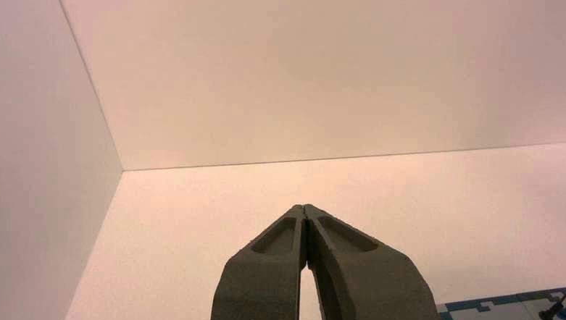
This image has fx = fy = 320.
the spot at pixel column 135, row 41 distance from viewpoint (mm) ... 525
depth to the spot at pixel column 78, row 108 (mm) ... 518
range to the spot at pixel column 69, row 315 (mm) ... 458
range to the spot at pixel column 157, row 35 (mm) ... 524
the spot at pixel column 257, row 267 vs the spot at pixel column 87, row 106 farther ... spot at pixel column 87, row 106
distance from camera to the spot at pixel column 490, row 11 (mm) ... 563
